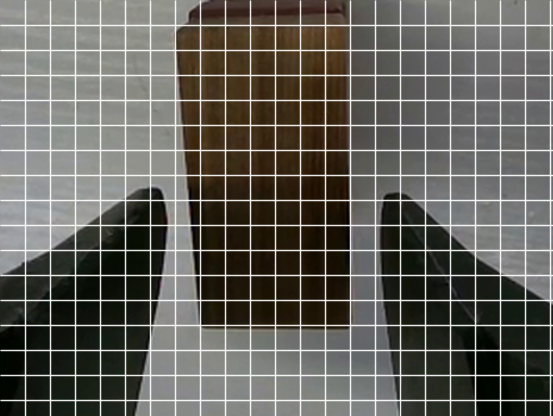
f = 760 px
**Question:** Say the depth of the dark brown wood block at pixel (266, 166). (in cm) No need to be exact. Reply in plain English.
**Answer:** The distance between the lens and the dark brown wood block at pixel (266, 166) is 14 cm.

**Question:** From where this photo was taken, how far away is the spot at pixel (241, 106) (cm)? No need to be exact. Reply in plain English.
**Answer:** From the lens, the spot at pixel (241, 106) is about 13 cm away.

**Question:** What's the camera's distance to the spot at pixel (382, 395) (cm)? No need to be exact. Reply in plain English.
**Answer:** The depth of the spot at pixel (382, 395) is 21 cm.

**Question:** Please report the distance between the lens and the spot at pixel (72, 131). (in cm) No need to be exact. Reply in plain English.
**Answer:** Along the camera's viewing axis, the spot at pixel (72, 131) is 19 cm out.

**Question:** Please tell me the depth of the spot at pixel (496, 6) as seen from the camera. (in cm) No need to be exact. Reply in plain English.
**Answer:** The range from the camera to the spot at pixel (496, 6) is 17 cm.

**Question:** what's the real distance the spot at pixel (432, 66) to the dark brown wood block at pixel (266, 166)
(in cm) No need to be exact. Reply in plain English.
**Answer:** The 3D distance between the spot at pixel (432, 66) and the dark brown wood block at pixel (266, 166) comes to 6 cm.

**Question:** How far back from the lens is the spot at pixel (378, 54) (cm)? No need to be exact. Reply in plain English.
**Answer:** Looking through the camera, the spot at pixel (378, 54) is about 17 cm away.

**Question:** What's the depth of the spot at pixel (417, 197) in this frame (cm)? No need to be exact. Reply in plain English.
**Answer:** The camera sees the spot at pixel (417, 197) at a depth of 18 cm.

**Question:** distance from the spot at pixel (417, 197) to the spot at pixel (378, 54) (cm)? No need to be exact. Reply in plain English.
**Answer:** The Euclidean distance from the spot at pixel (417, 197) to the spot at pixel (378, 54) measures 4 cm.

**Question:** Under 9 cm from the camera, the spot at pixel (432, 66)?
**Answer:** No.

